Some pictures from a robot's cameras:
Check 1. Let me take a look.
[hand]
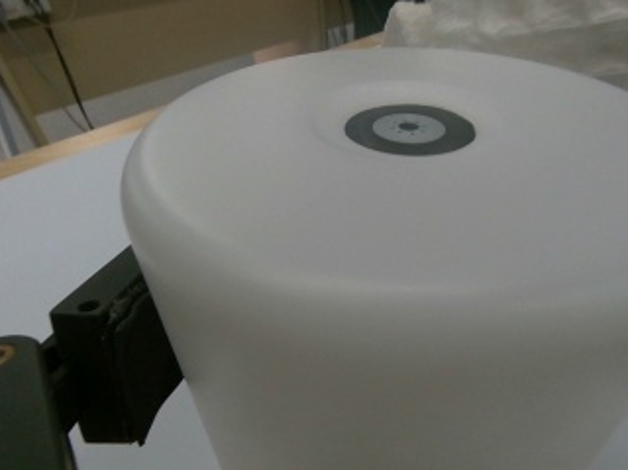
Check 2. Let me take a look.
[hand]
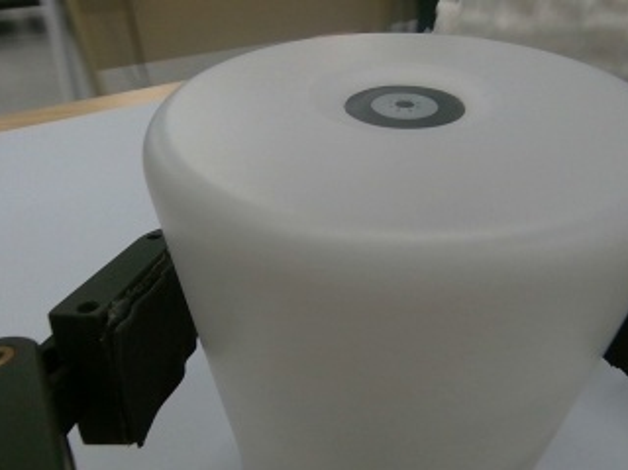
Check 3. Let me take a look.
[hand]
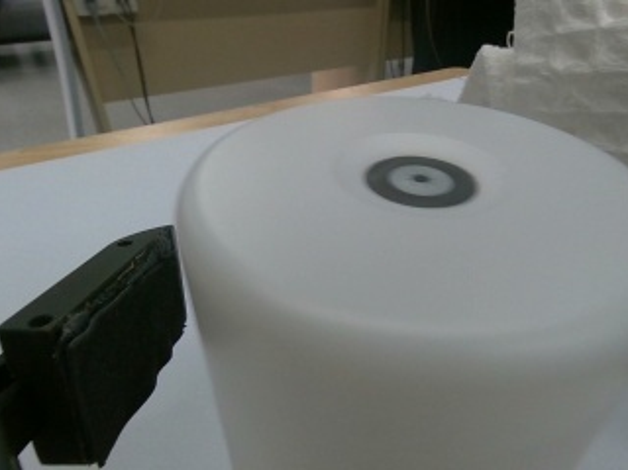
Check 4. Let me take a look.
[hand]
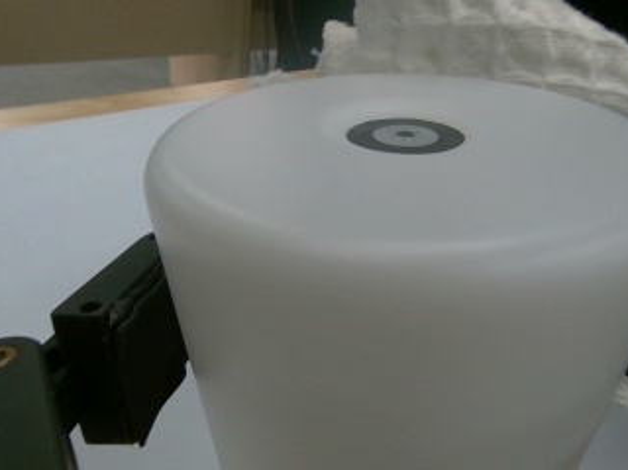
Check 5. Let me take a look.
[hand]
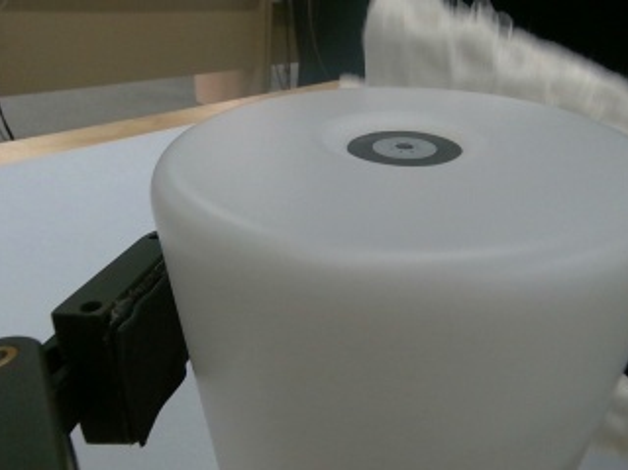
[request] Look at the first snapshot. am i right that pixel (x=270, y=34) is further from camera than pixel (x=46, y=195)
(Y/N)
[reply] Y
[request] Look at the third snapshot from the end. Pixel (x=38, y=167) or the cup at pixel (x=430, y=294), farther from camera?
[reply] pixel (x=38, y=167)
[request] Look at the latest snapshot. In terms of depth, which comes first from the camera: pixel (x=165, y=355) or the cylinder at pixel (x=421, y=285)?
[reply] cylinder at pixel (x=421, y=285)
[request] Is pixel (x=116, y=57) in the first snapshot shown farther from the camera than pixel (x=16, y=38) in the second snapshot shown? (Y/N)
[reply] N
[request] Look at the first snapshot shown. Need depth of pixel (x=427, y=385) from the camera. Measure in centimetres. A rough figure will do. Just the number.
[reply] 5
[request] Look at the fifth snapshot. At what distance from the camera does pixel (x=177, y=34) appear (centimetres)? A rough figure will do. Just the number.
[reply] 157
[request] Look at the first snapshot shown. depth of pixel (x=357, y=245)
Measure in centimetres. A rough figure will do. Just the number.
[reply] 5
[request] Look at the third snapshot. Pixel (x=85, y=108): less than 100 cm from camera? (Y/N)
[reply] N
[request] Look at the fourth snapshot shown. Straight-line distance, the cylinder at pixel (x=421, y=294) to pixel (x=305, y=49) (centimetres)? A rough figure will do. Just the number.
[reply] 145
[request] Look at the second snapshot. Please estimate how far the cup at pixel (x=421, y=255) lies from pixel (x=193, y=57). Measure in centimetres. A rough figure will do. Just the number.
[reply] 173
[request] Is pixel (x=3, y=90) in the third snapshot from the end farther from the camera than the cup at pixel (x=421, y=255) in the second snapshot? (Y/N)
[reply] Y
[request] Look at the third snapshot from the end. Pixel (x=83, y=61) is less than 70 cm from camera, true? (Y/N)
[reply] N
